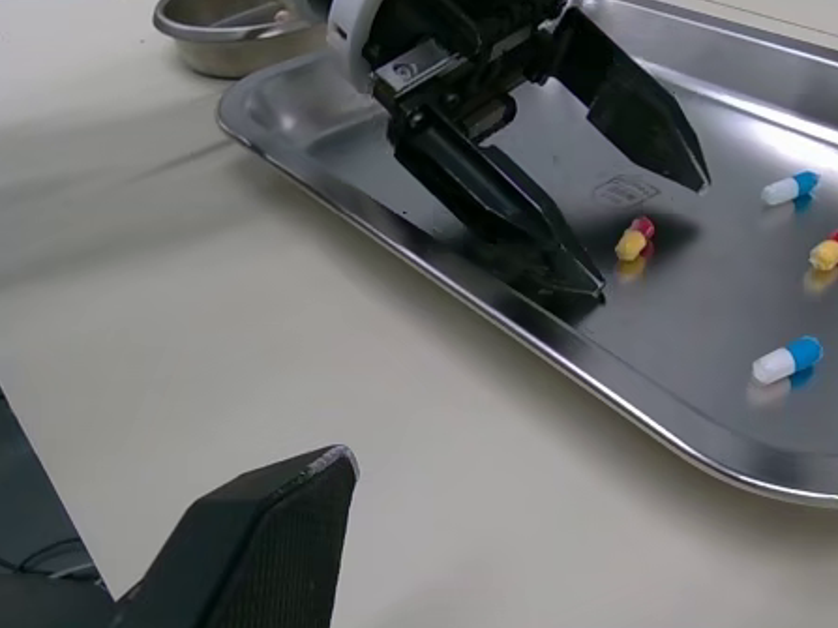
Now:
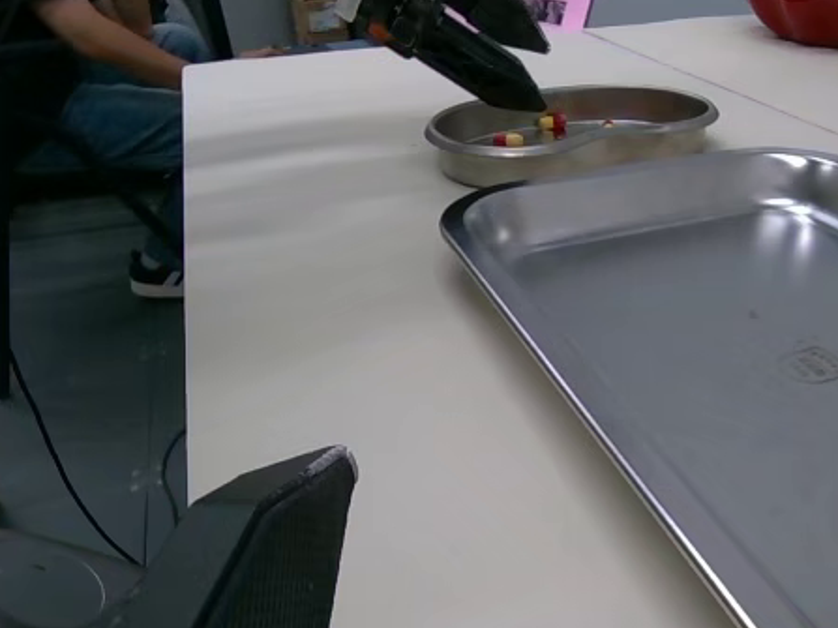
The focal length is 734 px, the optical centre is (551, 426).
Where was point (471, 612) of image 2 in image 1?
[392, 477]
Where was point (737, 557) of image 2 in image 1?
[613, 364]
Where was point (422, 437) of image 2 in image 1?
[281, 339]
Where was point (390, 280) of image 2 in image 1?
[180, 193]
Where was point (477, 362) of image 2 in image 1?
[308, 257]
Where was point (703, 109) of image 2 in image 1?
out of view
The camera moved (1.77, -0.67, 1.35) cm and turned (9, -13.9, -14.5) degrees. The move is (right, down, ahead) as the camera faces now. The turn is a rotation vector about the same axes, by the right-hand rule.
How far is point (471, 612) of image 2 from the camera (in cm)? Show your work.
In image 1: (392, 477)
Lens distortion: small
Corrected for the turn = (392, 477) rotated by (-9, 13.9, 14.5) degrees = (547, 572)
Disparity in x = 547 - 471 = 76 px
Pixels from centre = 547 - 551 = -4 px
Depth = (focal length * move right - pixels from centre * move ahead) / disparity = (734 * 1.77 - (-4) * 1.35) / 76 = (1299.18 - (-5.4)) / 76 = 1304.58 / 76 = 17.2 cm
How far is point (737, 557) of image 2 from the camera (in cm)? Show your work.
In image 1: (613, 364)
Lens distortion: small
Corrected for the turn = (613, 364) rotated by (-9, 13.9, 14.5) degrees = (798, 521)
Disparity in x = 798 - 737 = 61 px
Pixels from centre = 798 - 551 = 247 px
Depth = (focal length * move right - pixels from centre * move ahead) / disparity = (734 * 1.77 - 247 * 1.35) / 61 = (1299.18 - 333.45) / 61 = 965.73 / 61 = 15.8 cm
